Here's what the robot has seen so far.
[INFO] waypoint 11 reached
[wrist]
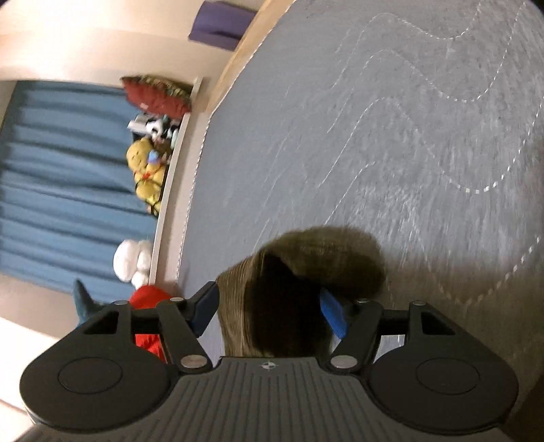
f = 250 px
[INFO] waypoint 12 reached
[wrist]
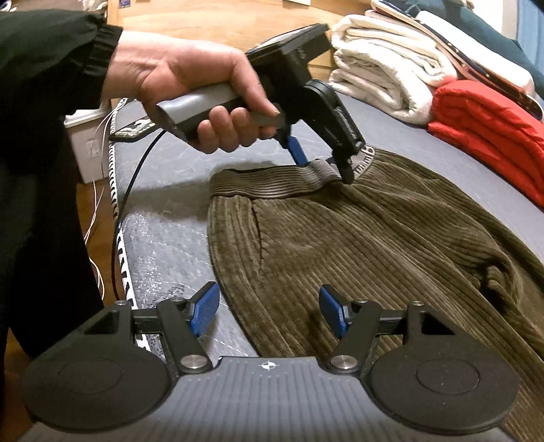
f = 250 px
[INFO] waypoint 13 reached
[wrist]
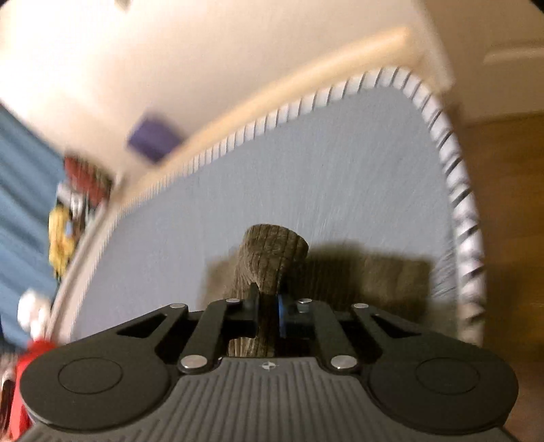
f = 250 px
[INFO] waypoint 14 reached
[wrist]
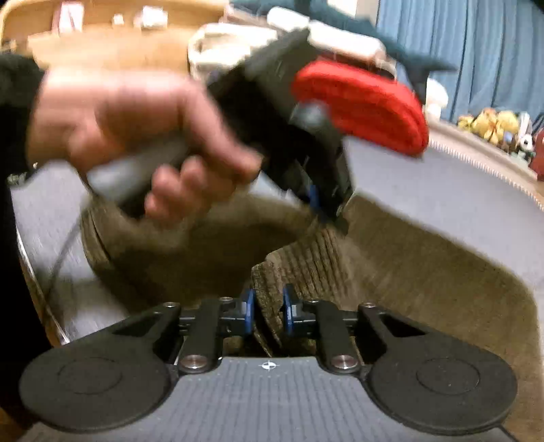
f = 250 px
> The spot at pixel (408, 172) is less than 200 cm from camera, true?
Yep
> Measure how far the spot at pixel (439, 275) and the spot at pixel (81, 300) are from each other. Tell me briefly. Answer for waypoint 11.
Roughly 95.2 cm in a straight line.
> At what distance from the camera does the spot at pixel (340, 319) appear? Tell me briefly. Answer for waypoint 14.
8.2 cm, roughly.
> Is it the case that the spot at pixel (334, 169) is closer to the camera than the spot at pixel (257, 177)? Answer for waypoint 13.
Yep
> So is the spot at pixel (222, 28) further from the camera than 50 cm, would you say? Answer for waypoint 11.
Yep
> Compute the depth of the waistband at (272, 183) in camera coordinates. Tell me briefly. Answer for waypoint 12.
Maybe 29.9 cm.
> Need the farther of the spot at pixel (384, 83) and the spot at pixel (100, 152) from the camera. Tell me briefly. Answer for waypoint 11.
Looks like the spot at pixel (100, 152).
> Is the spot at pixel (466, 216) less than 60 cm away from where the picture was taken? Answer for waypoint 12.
Yep
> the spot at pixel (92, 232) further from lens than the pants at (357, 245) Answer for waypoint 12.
Yep
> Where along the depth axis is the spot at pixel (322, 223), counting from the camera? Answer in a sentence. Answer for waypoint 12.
The spot at pixel (322, 223) sits about 25.8 cm away.
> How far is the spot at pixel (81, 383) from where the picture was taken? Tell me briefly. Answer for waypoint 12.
3.9 cm.
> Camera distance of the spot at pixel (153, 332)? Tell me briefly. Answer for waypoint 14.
6.8 cm, roughly.
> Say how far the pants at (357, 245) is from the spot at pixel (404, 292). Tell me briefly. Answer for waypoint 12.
Approximately 6.6 cm.
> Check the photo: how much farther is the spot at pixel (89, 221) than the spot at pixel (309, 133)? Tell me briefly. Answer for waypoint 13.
Looks like 83.6 cm.
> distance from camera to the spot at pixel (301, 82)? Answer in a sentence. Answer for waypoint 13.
It's roughly 47.5 cm from the lens.
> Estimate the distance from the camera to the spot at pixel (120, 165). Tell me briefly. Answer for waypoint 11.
157.9 cm or so.
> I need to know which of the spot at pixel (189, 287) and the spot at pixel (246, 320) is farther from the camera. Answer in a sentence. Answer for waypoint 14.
That would be the spot at pixel (189, 287).
